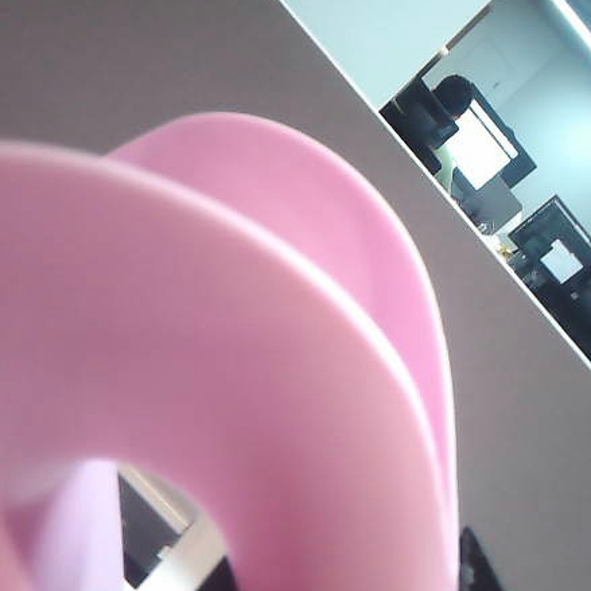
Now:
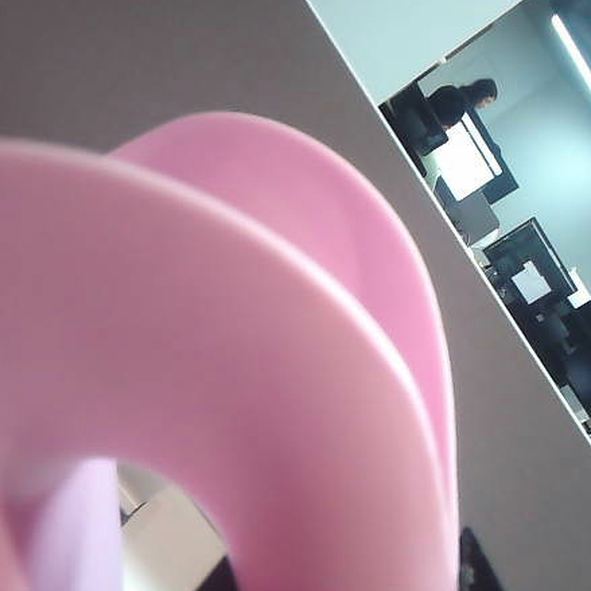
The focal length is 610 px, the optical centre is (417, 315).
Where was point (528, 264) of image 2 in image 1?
[556, 243]
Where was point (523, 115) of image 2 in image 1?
[532, 93]
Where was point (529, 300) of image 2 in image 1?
[562, 280]
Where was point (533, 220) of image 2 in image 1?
[556, 198]
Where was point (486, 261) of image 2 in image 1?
[513, 246]
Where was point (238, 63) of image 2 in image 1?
[232, 84]
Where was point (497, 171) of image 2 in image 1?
[513, 154]
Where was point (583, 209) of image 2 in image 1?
out of view
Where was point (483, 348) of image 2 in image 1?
[512, 335]
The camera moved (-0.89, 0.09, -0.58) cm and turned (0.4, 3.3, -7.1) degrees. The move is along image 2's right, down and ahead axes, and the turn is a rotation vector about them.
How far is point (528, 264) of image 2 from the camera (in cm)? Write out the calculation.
Match in image 1: (556, 243)
Lens distortion: small
Corrected for the turn = (556, 243) rotated by (-0.4, -3.3, 7.1) degrees = (527, 263)
Disparity in x = 527 - 528 = -1 px, too small to triangulate
Depth ≈ 348.0 cm
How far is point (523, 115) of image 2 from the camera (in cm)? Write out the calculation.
Match in image 1: (532, 93)
Lens distortion: small
Corrected for the turn = (532, 93) rotated by (-0.4, -3.3, 7.1) degrees = (522, 114)
Disparity in x = 522 - 523 = -1 px, too small to triangulate
Depth ≈ 474.0 cm
